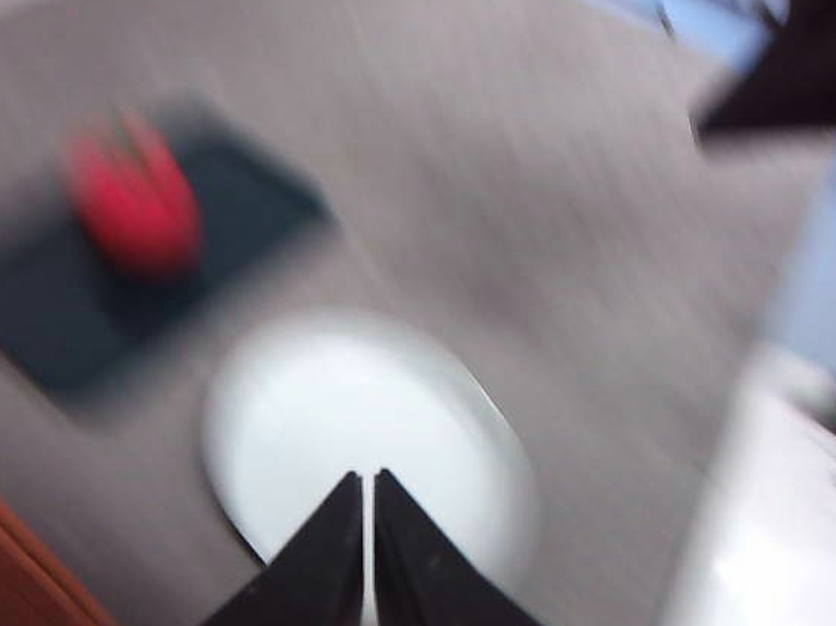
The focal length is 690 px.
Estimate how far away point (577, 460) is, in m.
0.46
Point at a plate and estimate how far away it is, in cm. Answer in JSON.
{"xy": [374, 432], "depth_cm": 45.1}
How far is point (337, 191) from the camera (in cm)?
61.7
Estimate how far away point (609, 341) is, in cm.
54.2
